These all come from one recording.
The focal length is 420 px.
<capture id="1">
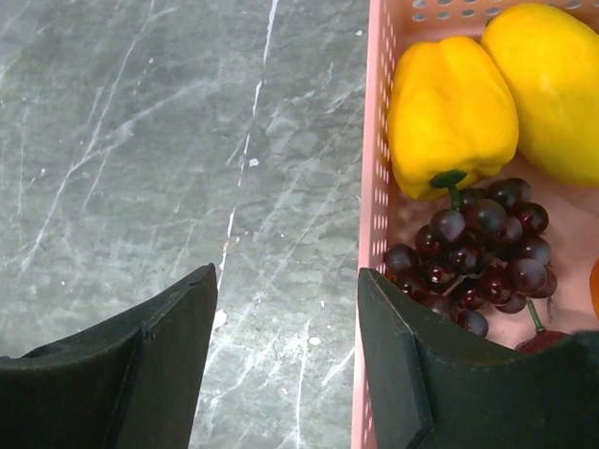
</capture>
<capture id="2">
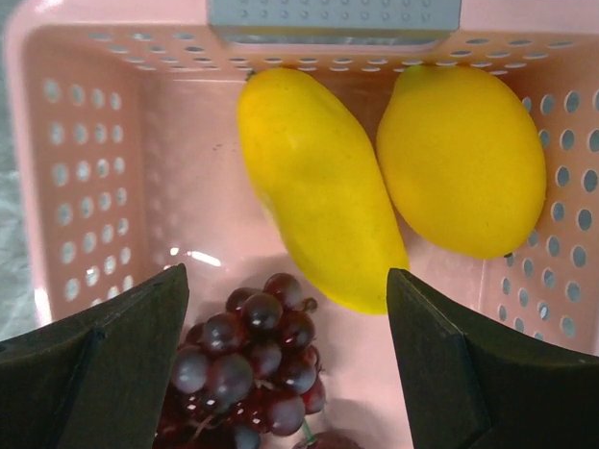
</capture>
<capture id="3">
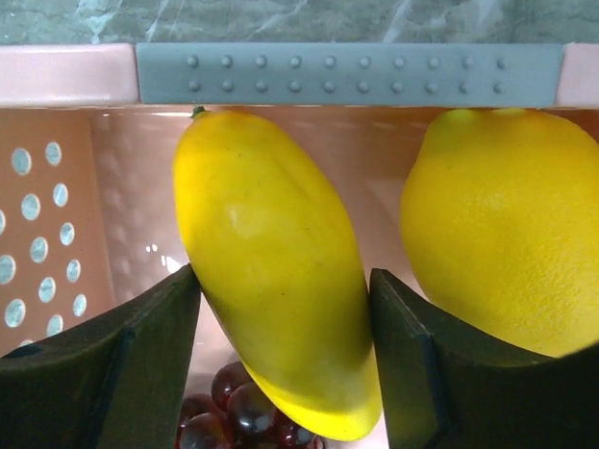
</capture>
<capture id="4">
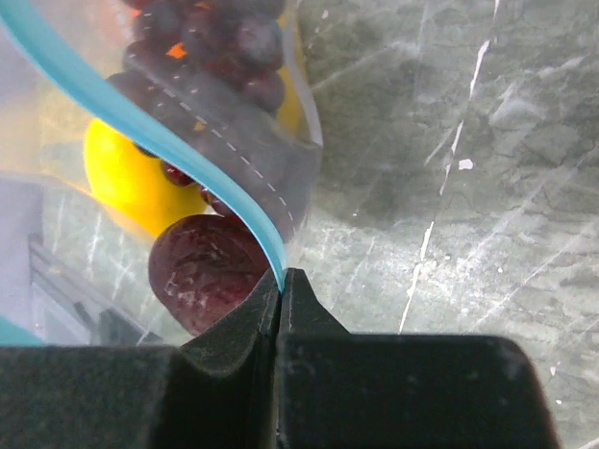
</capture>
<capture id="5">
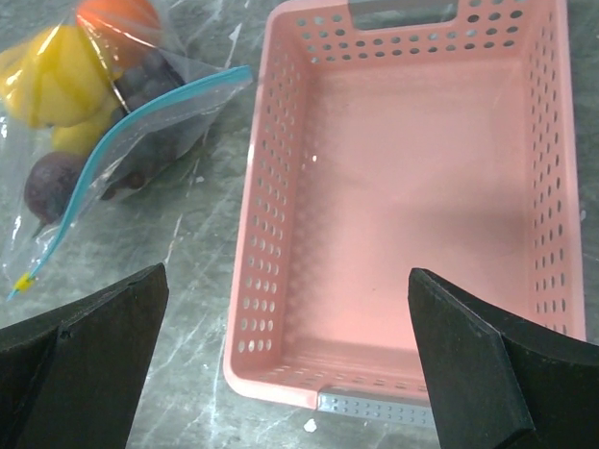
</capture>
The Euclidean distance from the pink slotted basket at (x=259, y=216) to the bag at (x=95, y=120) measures 0.18 metres.
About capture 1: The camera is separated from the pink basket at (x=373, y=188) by 0.22 metres.
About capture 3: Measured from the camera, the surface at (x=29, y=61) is 0.08 metres away.
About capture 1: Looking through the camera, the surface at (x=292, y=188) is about 0.31 metres away.
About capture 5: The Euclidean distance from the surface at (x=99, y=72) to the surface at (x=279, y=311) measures 0.25 metres.
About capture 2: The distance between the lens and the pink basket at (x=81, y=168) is 0.16 metres.
